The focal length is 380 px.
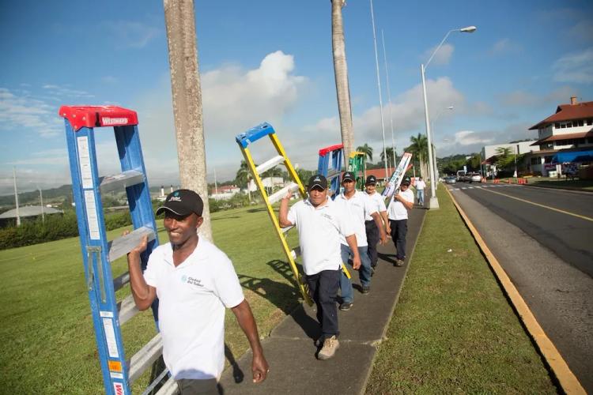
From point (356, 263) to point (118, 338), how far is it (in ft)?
10.1

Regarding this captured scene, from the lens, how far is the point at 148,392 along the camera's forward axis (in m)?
2.61

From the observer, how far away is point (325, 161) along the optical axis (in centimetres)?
657

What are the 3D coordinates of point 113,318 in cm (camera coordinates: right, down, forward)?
(-109, 72, 223)

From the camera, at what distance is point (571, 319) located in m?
4.56

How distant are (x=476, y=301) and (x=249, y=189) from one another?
7080 centimetres

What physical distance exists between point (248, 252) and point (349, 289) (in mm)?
6547

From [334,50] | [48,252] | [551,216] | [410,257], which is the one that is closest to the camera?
[410,257]

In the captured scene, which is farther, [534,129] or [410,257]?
[534,129]

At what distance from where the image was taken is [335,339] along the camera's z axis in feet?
13.5

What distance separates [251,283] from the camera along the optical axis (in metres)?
7.48

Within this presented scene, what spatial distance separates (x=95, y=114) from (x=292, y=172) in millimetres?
3319

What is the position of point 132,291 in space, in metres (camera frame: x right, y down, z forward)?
(-1.04, 0.60, 2.39)

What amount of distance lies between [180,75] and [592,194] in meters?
23.7

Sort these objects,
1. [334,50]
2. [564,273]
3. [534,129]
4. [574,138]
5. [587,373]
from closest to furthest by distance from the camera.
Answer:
[587,373] → [564,273] → [334,50] → [574,138] → [534,129]

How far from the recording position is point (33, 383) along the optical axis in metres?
4.24

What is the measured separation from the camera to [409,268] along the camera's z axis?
7.38m

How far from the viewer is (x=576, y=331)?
424cm

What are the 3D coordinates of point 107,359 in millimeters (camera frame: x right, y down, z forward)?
(-1156, 992, 2293)

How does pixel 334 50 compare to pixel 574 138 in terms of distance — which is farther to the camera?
pixel 574 138

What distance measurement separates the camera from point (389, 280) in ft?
22.2

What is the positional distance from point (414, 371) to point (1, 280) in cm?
1351

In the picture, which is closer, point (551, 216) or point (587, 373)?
point (587, 373)
